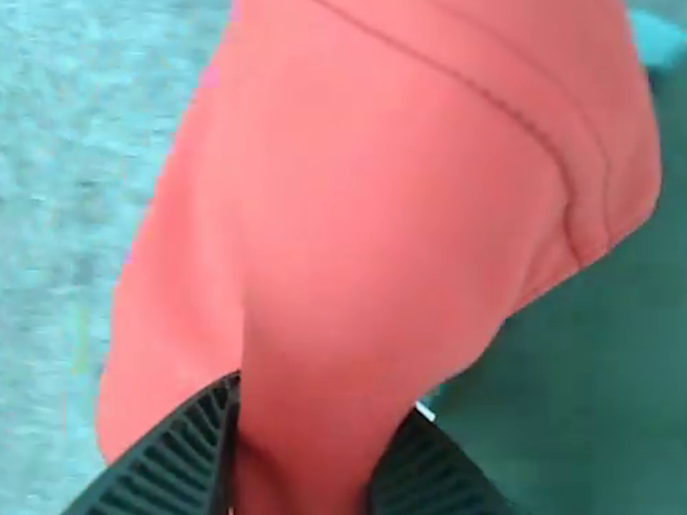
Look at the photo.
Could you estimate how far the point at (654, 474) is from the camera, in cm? roughly 20.3 centimeters
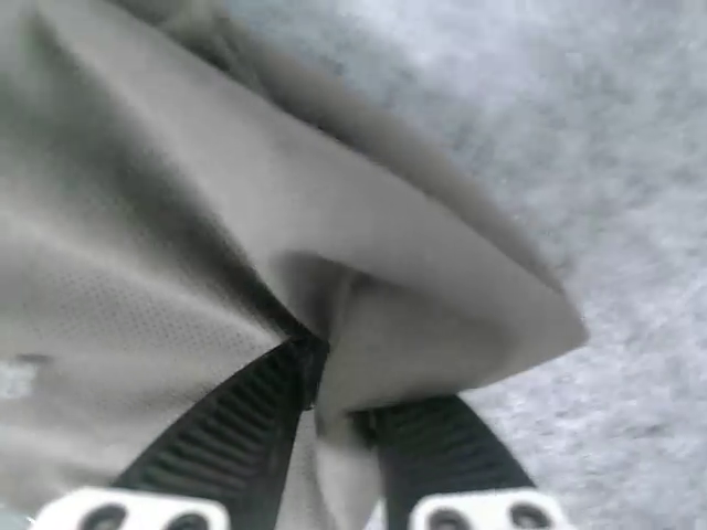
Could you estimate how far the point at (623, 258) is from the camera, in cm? roughly 11.2 centimeters
